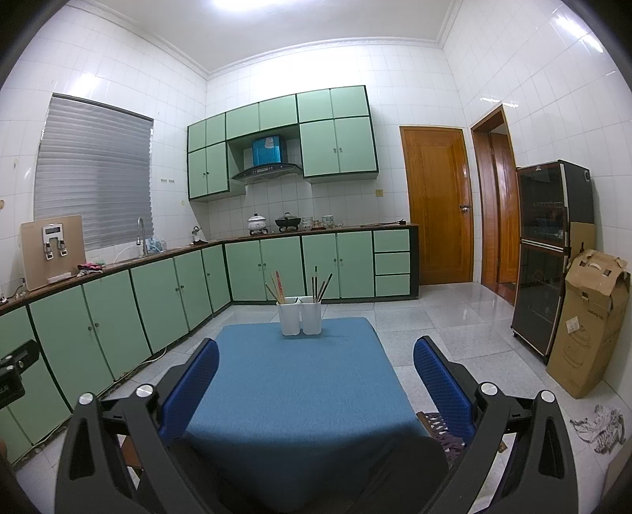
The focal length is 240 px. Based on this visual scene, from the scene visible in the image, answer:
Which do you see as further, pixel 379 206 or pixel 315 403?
pixel 379 206

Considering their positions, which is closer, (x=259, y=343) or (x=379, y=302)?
(x=259, y=343)

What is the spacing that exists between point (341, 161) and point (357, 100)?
76.1 centimetres

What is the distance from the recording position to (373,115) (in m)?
2.556

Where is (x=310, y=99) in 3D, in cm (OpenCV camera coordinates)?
(-6.9, -189.8, 223.0)

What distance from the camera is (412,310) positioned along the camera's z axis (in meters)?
2.193

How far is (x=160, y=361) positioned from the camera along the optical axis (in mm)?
1504

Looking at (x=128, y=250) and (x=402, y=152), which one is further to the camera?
(x=402, y=152)

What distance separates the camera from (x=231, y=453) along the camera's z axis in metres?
0.381

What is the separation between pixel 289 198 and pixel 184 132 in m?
1.761

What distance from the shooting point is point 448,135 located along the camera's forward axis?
243.5 centimetres

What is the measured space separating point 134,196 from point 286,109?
1.897 meters

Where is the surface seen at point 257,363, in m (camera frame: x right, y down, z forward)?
(-0.177, 0.281, 0.673)

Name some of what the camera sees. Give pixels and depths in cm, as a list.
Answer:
- blue worktop (292,380): 58.5 cm

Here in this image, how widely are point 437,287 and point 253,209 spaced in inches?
101.36

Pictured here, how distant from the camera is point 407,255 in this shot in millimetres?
2349

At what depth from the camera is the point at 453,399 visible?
0.073m

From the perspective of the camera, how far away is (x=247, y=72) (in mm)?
2652
